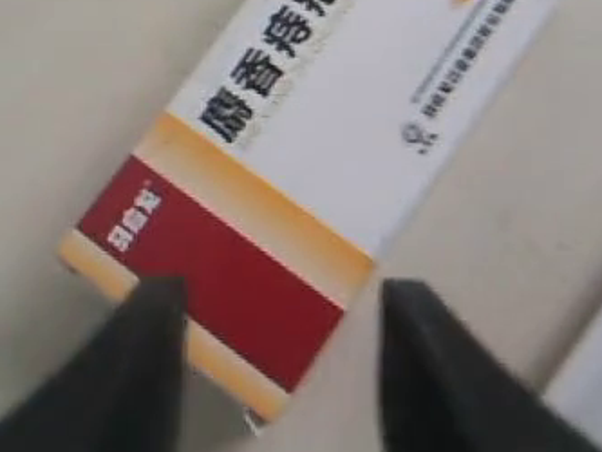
The distance separating pixel column 31, row 71 and the medicine box @ column 313, row 120 is roughly 3.5 inches.
The medicine box @ column 313, row 120 has a depth from the camera of 7.1 inches.
In camera coordinates, pixel column 38, row 281 has a depth of 8.8 inches.
Measured from the camera, pixel column 4, row 217 sits behind pixel column 150, row 264 by 1.8 inches.
